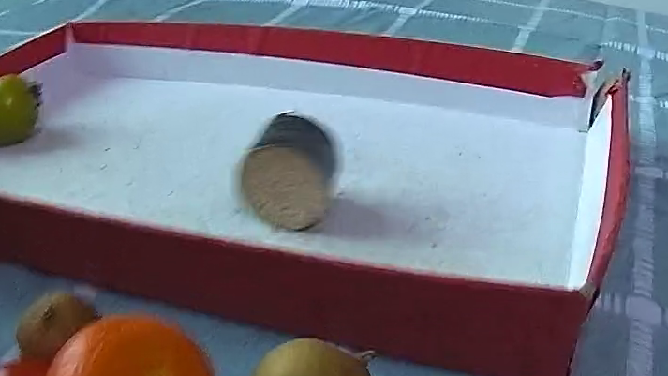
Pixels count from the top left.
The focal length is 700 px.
[request] To set a cup at the far right of the pair in the image, next to which object should it go, the dark cut cylinder near (286, 179) or the green round fruit near (10, 103)?
[reply] the dark cut cylinder
[request] A bar sliding in from the right side of the image would reach which one last, the green round fruit near (10, 103) or the dark cut cylinder near (286, 179)?
[reply] the green round fruit
